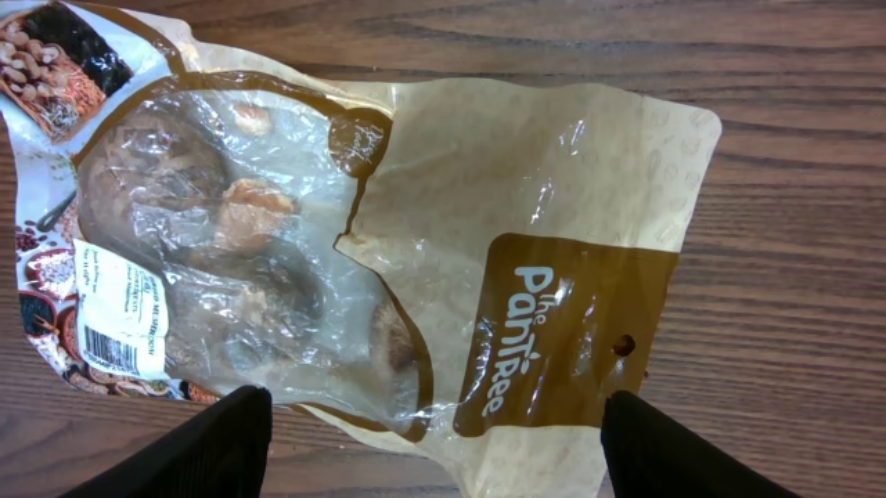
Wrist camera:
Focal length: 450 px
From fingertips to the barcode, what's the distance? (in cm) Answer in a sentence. Distance from the claw tips to the barcode is estimated at 13.7 centimetres.
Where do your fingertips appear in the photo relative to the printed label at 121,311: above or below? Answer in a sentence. The fingertips appear below the printed label at 121,311 in the photo.
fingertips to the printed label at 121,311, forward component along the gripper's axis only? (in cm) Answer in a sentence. Along where the gripper points, the separation between its tips and the printed label at 121,311 is 5.9 centimetres.
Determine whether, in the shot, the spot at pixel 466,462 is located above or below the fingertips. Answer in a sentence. In the shot, the spot at pixel 466,462 is below the fingertips.
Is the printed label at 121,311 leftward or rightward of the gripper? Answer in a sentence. Relative to my fingers, the printed label at 121,311 is on my left.
